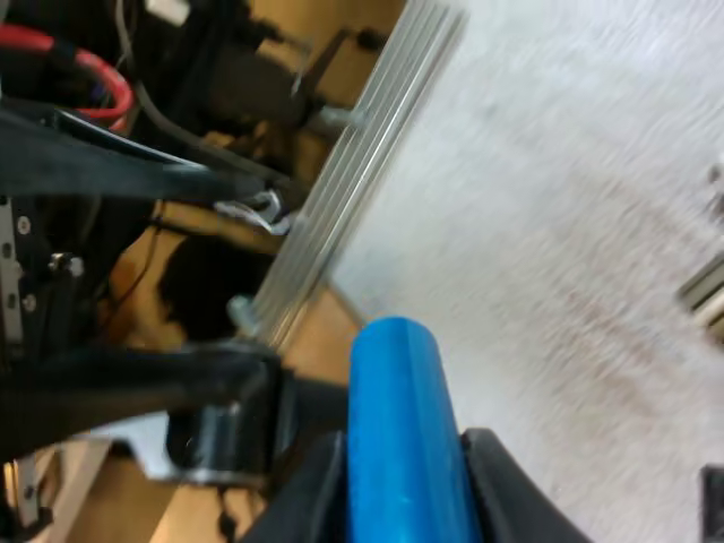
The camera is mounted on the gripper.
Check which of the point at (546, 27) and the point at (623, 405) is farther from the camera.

point at (546, 27)

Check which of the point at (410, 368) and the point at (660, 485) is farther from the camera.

point at (660, 485)

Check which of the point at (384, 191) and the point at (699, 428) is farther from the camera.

point at (384, 191)

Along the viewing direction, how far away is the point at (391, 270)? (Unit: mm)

574

